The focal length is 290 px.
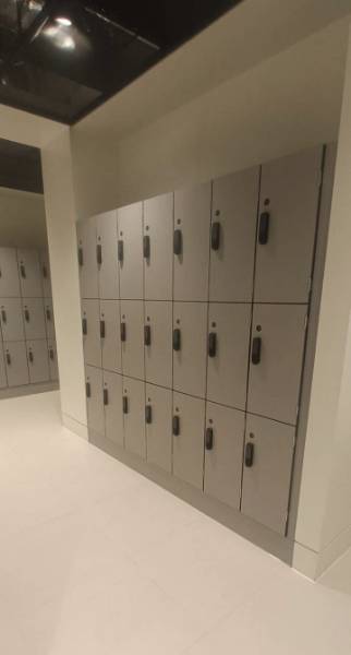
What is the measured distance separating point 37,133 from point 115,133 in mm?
663

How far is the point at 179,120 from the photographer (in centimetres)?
221

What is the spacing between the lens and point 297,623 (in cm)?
128

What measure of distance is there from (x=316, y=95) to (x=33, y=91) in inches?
73.4

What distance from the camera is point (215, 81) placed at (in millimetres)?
1896

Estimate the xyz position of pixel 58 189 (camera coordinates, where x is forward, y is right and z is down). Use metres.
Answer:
(2.70, -1.09, -1.28)

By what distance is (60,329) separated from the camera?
3109mm

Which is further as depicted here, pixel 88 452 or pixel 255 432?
pixel 88 452

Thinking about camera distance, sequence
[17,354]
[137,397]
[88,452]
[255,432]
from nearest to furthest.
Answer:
1. [255,432]
2. [137,397]
3. [88,452]
4. [17,354]

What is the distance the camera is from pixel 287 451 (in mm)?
1510

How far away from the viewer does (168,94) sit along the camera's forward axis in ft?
6.63

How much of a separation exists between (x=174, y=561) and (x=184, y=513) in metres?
0.39

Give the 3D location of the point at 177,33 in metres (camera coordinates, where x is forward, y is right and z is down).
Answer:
(1.54, 0.01, -1.55)

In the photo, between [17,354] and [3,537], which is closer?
[3,537]

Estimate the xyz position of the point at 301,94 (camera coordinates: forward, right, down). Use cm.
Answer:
(161, 70, -129)

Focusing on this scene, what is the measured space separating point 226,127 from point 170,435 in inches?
84.9

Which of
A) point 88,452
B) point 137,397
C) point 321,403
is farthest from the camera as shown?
point 88,452

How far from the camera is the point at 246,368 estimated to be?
162 centimetres

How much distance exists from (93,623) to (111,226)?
2352mm

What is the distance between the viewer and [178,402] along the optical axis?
2.03 metres

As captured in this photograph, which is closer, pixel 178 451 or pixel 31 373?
pixel 178 451

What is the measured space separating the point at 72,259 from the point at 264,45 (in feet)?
6.74

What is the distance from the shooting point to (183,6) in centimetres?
143
